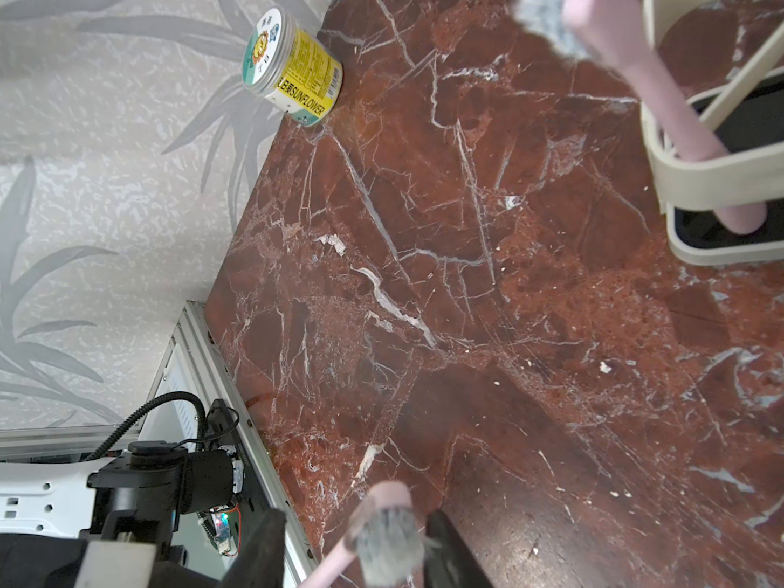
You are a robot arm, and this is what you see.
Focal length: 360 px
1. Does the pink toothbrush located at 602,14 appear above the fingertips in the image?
Yes
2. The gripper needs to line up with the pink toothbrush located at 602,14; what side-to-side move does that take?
Right: 46 mm
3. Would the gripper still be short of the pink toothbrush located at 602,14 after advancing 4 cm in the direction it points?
No
